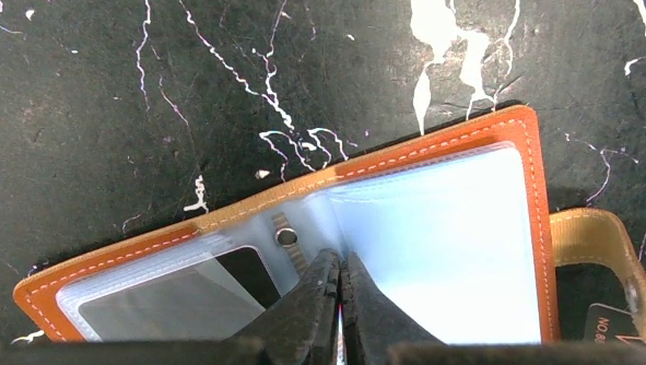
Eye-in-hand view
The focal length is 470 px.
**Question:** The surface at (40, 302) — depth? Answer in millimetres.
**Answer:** In camera coordinates, the surface at (40, 302) has a depth of 148 mm.

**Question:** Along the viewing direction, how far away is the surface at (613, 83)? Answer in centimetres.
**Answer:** The surface at (613, 83) is at a depth of 13.0 cm.

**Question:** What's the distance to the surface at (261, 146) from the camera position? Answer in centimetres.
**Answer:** The z-distance from the camera to the surface at (261, 146) is 13.2 cm.

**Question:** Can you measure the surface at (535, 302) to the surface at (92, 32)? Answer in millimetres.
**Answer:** The straight-line distance between the surface at (535, 302) and the surface at (92, 32) is 155 mm.

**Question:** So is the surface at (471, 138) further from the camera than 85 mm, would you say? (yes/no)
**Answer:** yes

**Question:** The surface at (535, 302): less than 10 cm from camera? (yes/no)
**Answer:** no

